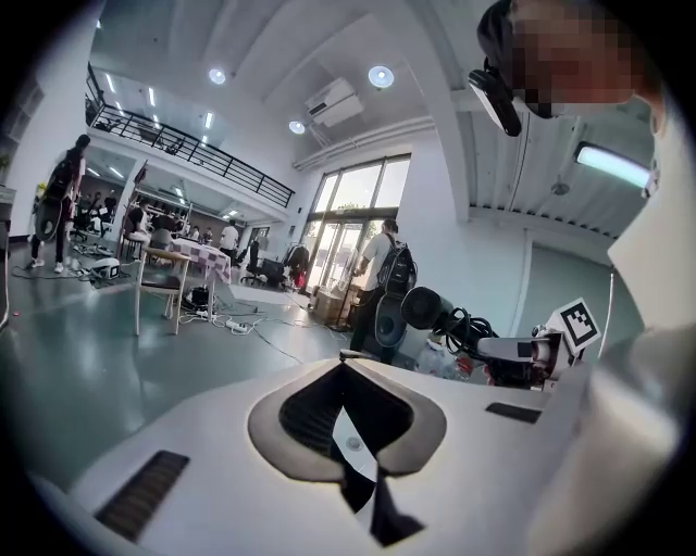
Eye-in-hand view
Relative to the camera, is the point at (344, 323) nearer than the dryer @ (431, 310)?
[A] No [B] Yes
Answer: [A]
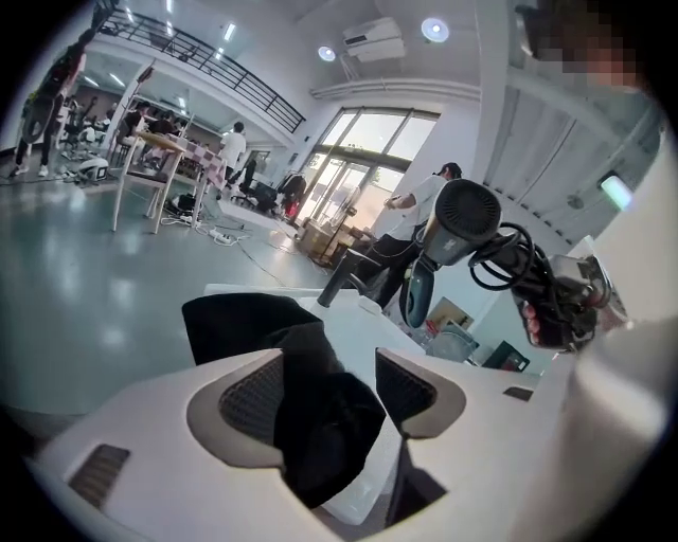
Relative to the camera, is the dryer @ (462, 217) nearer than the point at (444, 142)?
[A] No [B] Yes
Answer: [B]
